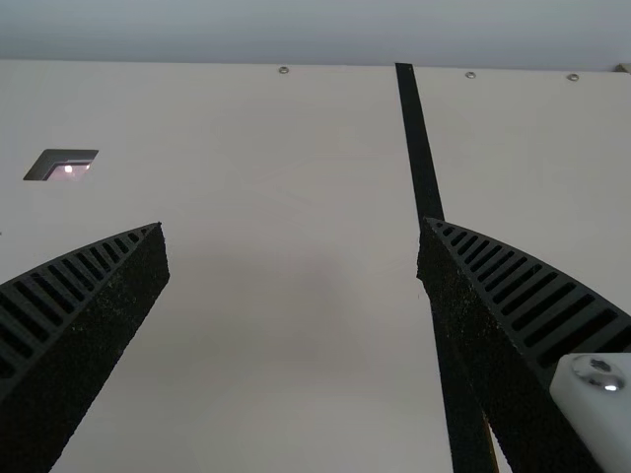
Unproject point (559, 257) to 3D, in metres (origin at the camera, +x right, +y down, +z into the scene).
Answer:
(0.212, 0.019, 0.335)

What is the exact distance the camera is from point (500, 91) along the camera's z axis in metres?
0.50

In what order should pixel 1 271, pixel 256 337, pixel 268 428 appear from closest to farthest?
pixel 268 428
pixel 256 337
pixel 1 271

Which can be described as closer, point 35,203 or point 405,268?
point 405,268

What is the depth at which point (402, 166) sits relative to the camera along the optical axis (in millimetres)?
409

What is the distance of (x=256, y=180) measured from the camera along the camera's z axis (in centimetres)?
39.5

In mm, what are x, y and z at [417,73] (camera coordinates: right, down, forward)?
(139, -223, 528)

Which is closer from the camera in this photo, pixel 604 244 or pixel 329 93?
pixel 604 244

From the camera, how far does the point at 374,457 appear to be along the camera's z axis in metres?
0.24

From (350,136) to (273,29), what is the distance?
24.4 centimetres

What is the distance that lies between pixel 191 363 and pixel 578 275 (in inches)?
12.55

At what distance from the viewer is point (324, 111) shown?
0.47 meters

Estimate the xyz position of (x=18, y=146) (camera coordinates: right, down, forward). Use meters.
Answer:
(-0.337, -0.102, 0.432)

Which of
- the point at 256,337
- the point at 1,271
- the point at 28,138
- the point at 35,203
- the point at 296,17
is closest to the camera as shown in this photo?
the point at 256,337

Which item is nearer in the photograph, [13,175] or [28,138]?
[13,175]

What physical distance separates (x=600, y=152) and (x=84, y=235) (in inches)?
21.30

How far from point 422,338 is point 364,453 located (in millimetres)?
91

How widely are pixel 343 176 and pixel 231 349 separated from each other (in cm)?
20.5

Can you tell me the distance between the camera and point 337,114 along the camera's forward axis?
0.47m

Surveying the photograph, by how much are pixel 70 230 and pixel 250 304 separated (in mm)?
192

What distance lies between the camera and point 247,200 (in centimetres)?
37.8

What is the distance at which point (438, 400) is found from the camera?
26.0cm

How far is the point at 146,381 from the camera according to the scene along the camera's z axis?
0.881 ft
